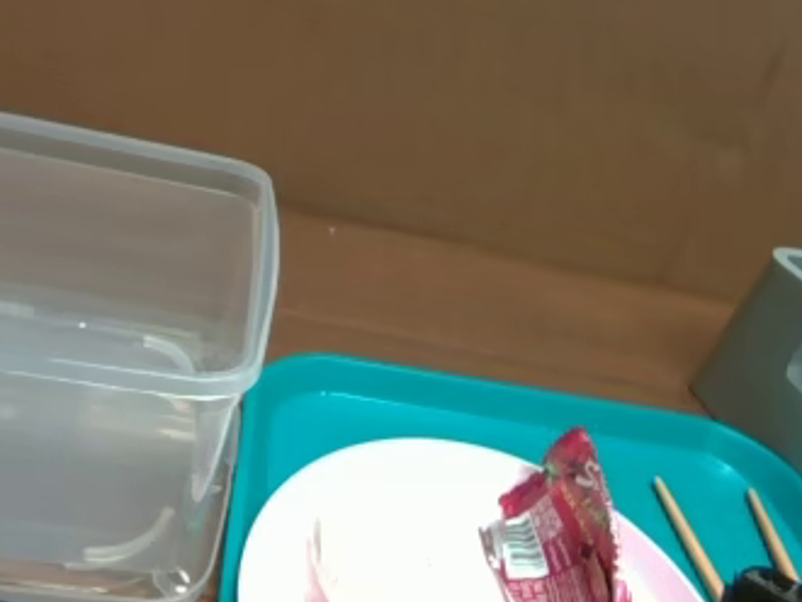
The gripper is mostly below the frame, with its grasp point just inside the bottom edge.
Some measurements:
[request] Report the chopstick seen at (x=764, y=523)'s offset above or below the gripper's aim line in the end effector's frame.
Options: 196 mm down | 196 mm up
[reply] 196 mm down
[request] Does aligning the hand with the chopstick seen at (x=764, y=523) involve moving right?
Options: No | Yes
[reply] Yes
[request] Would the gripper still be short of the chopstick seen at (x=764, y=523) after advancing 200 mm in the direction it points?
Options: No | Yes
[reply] Yes
